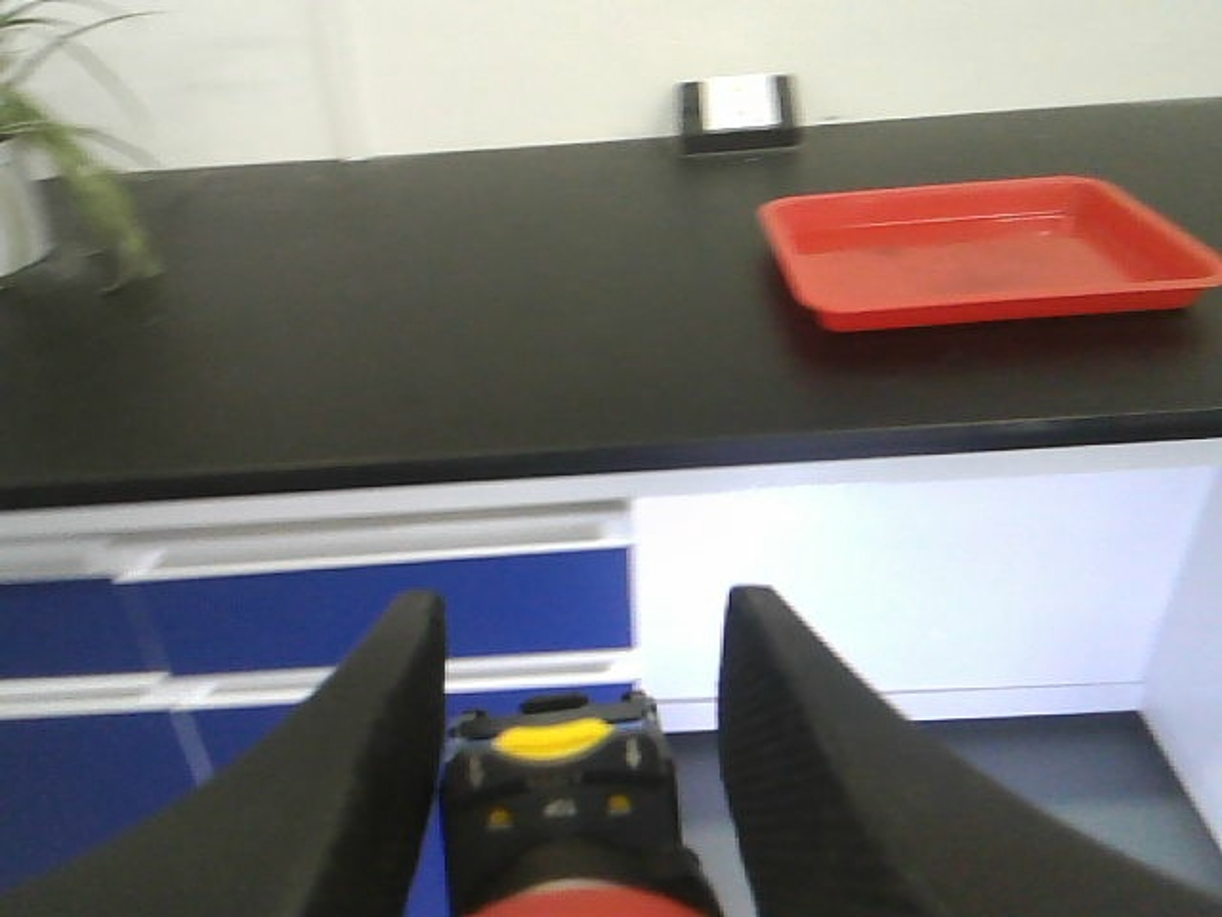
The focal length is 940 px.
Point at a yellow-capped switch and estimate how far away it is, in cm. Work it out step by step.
Position in the image: (562, 740)
Edge pixels: (495, 748), (609, 734)
Apparent span = sqrt((609 - 495)^2 + (748 - 734)^2) = 115 px
Real span: about 1.5 cm
Distance = focal length * real span / apparent span = 940 * 1.5 / 115 = 12.3 cm
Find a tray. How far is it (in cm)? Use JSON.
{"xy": [1062, 243], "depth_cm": 86.9}
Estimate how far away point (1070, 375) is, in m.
0.68
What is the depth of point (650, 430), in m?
0.66
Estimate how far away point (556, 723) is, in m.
0.12
